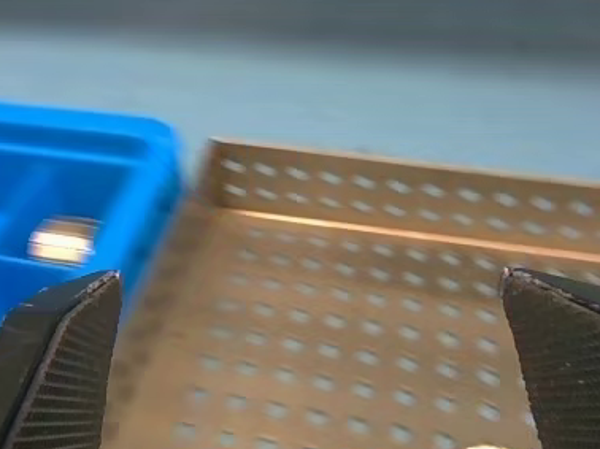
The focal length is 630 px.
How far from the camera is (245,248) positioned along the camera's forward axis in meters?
0.30

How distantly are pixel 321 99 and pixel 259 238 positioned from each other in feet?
0.42

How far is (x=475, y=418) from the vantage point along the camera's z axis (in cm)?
24.1

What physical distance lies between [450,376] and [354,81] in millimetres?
217

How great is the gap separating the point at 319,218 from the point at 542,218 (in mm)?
100

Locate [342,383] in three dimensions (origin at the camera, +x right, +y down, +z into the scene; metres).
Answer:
(0.016, 0.062, 0.251)

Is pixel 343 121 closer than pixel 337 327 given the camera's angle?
No

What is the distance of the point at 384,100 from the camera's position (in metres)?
0.39

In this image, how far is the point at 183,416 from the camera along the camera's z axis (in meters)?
0.24

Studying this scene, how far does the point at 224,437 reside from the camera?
23.2 cm

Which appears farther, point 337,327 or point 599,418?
point 337,327

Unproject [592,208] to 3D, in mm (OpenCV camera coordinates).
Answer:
(127, -7, 286)

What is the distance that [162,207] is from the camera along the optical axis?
0.882 ft

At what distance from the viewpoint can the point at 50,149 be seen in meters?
0.28

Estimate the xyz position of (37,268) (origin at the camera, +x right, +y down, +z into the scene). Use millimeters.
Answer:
(-102, 17, 237)

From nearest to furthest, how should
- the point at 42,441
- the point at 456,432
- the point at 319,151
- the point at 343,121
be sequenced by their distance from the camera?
the point at 42,441
the point at 456,432
the point at 319,151
the point at 343,121

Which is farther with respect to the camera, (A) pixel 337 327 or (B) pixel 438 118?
(B) pixel 438 118

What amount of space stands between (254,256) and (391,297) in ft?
0.21

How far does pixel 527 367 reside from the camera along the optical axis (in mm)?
100

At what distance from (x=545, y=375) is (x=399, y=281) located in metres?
0.20

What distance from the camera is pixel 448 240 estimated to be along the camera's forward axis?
0.993 ft

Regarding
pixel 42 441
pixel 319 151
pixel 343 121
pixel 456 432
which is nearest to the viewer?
pixel 42 441

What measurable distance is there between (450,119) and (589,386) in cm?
31.3
